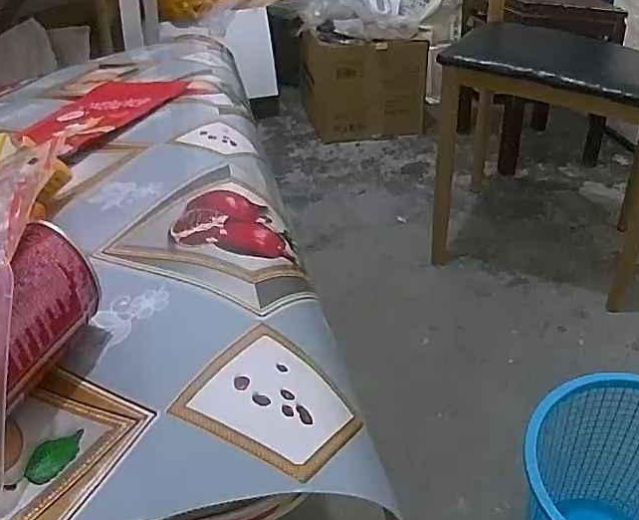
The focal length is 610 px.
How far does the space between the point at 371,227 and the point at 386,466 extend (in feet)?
2.003

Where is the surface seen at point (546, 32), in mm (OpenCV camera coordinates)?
(432, -473, 1109)

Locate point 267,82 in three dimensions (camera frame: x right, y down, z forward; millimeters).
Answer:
(-166, -549, 1830)

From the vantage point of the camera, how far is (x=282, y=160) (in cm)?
159.3

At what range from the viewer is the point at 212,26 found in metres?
1.727

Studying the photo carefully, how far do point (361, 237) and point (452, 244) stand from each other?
186mm

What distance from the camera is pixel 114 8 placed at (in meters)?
1.574

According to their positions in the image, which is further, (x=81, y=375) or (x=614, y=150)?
(x=614, y=150)

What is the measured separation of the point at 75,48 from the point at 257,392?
145.5 cm

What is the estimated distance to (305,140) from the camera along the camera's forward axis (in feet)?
5.531

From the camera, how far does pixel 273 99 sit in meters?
1.846

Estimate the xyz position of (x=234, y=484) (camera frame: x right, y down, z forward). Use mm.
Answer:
(-32, 79, 208)

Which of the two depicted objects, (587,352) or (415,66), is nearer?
(587,352)

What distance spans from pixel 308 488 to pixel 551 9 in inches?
53.37

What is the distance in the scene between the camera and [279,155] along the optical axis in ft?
5.305

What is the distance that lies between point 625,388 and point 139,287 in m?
0.538

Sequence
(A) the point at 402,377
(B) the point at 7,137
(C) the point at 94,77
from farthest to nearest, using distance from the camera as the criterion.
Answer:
(A) the point at 402,377 → (C) the point at 94,77 → (B) the point at 7,137

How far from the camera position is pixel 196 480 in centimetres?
21.2

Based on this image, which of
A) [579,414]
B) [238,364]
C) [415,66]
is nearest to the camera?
[238,364]

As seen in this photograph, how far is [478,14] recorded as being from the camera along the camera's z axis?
56.97 inches

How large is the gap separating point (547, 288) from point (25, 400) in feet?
3.345

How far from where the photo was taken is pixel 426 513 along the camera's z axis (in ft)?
2.388

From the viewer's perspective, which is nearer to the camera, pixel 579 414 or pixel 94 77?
pixel 579 414
